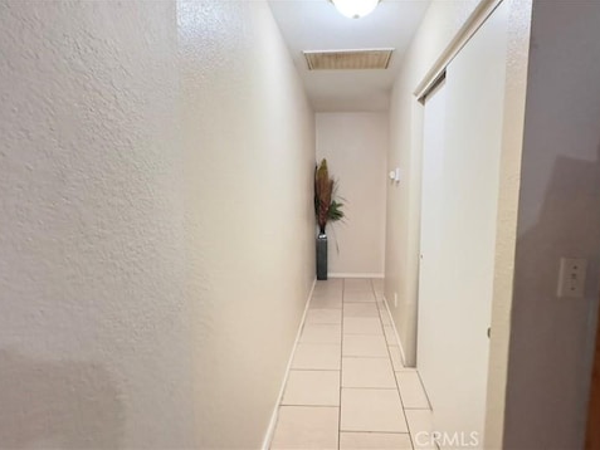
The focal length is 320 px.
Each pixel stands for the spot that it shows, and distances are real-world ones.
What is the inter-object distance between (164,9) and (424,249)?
6.22 feet

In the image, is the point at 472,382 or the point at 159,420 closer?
the point at 159,420

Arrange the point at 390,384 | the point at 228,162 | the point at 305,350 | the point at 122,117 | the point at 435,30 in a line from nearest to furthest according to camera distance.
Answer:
the point at 122,117
the point at 228,162
the point at 435,30
the point at 390,384
the point at 305,350

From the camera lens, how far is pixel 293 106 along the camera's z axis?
9.29 ft

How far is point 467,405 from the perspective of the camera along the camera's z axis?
1.28 meters

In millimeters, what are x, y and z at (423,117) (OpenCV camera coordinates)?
(896, -775, 2222)

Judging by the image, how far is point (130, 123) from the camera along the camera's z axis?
0.66 metres

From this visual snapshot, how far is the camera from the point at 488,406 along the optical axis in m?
1.06

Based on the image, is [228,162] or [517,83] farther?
[228,162]

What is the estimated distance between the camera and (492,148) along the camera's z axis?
1056 mm

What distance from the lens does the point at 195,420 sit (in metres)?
0.94

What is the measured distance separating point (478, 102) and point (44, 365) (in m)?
1.42

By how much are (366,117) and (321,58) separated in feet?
6.64

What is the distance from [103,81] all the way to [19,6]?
144mm

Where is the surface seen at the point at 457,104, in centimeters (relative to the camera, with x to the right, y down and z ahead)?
(73, -56, 141)

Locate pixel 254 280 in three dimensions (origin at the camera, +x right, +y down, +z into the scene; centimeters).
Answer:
(-20, 26, 155)

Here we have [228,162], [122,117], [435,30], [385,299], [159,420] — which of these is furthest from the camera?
[385,299]

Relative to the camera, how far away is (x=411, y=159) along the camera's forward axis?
235cm

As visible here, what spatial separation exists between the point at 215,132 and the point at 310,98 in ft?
10.2

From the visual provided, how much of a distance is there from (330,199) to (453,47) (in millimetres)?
3296

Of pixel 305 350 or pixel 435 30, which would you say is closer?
pixel 435 30

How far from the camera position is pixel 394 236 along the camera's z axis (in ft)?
10.7

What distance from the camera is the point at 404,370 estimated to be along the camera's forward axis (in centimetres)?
241
